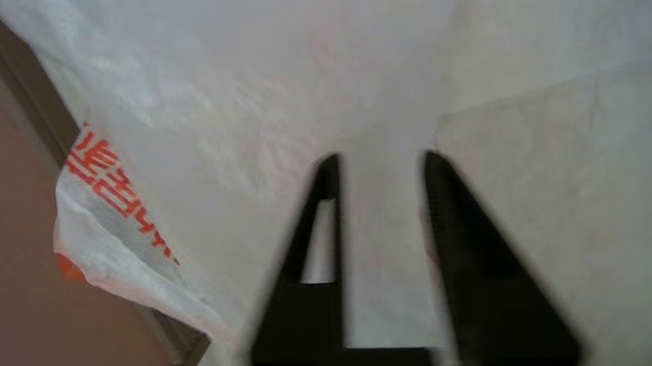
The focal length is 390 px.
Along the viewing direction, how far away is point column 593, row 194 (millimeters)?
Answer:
318 millimeters
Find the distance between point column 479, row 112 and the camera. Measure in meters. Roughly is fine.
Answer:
0.31 meters
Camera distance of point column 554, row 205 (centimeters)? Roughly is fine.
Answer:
33 centimeters
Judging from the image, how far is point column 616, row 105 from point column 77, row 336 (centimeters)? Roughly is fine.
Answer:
47 centimeters
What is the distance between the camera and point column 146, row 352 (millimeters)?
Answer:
393 millimeters
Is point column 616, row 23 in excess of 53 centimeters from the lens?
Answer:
No
